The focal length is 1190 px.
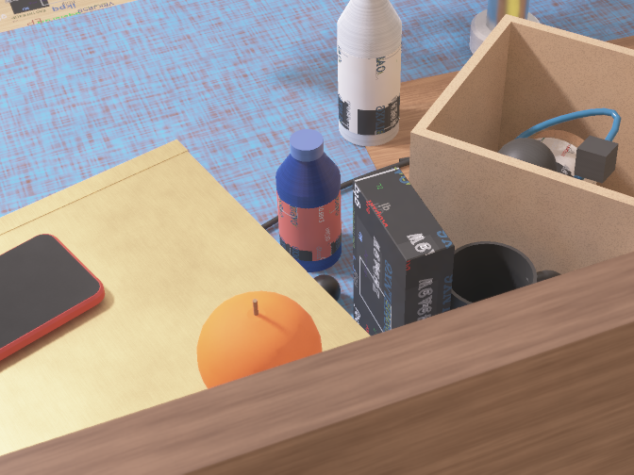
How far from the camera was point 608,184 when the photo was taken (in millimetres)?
1182

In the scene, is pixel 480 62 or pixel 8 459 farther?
pixel 480 62

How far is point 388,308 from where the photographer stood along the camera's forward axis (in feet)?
3.208

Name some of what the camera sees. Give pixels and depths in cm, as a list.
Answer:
- bottle (309, 203): 106.9 cm
- cube (595, 158): 102.7 cm
- box (397, 254): 91.5 cm

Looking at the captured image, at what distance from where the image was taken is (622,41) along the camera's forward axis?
1381mm

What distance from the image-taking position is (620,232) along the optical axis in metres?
0.957

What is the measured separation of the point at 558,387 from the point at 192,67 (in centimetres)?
112.8

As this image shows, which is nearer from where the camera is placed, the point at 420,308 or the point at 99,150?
the point at 420,308

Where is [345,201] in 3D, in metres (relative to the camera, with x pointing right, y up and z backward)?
(0.029, 0.037, -1.201)

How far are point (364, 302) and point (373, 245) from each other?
0.086 metres

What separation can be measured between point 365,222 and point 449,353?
2.281 feet

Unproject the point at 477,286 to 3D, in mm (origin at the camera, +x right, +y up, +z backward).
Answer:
(139, -43, -1031)

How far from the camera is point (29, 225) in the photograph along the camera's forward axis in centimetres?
75.0

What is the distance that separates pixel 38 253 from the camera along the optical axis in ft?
2.360

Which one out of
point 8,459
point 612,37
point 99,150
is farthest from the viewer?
point 612,37

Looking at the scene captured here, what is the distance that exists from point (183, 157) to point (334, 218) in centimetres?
32.3

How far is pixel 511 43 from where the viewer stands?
1.135 m

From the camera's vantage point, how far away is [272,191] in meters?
1.215
